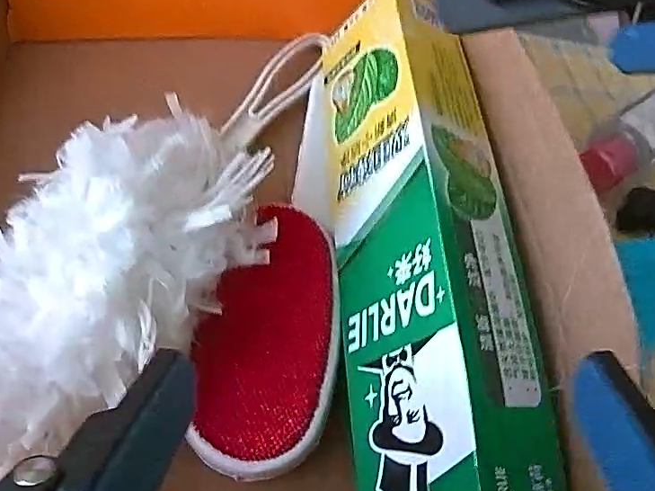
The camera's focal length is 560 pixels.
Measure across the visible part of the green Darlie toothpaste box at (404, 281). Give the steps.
True size ≈ 6.6 cm
Edge pixels: (338, 294), (518, 259)
Size in pixels = √((518 − 338)² + (294 − 259)²) = 183 px
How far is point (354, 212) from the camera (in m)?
0.209
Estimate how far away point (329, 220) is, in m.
0.224
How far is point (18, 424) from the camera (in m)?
0.117
